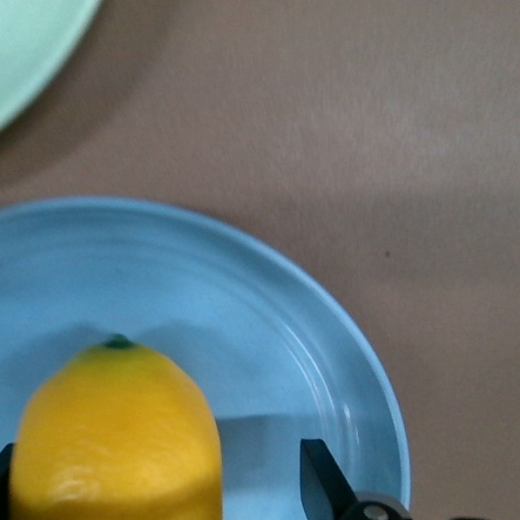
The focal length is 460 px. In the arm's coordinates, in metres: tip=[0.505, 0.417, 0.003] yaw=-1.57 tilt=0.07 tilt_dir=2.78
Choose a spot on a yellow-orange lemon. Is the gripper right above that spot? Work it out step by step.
Yellow-orange lemon: at (117, 458)
Where the gripper would land: (168, 434)
Offset right in the picture ≈ -0.007 m
Offset up in the picture ≈ 0.026 m (measured parallel to the ground, though from here the point appears below the landing spot)
Picture right, in the arm's axes = (cos(yaw), sin(yaw)) = (cos(-1.57), sin(-1.57)) = (0.001, -1.000)
Picture up, in the arm's axes = (-sin(yaw), cos(yaw)) = (1.000, 0.001)
Move = offset right × picture right + offset up × picture up = -0.007 × (0.001, -1.000) + 0.026 × (1.000, 0.001) = (0.026, 0.007) m
Goal = tip + move = (0.505, 0.417) + (0.026, 0.007) = (0.531, 0.424) m
Length of the move = √(0.026² + 0.007²) = 0.027 m
Lined up (within 0.02 m)? 0.027 ≥ 0.02, so no
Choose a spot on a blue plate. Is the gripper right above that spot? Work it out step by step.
Blue plate: at (229, 294)
Where the gripper would land: (168, 434)
Offset right in the picture ≈ 0.023 m
Offset up in the picture ≈ 0.055 m
Picture right, in the arm's axes = (cos(yaw), sin(yaw)) = (cos(-1.57), sin(-1.57)) = (0.001, -1.000)
Picture up, in the arm's axes = (-sin(yaw), cos(yaw)) = (1.000, 0.001)
Move = offset right × picture right + offset up × picture up = 0.023 × (0.001, -1.000) + 0.055 × (1.000, 0.001) = (0.055, -0.023) m
Goal = tip + move = (0.505, 0.417) + (0.055, -0.023) = (0.560, 0.394) m
Length of the move = √(0.055² + (-0.023)²) = 0.060 m
Lined up (within 0.02 m)? 0.060 ≥ 0.02, so no
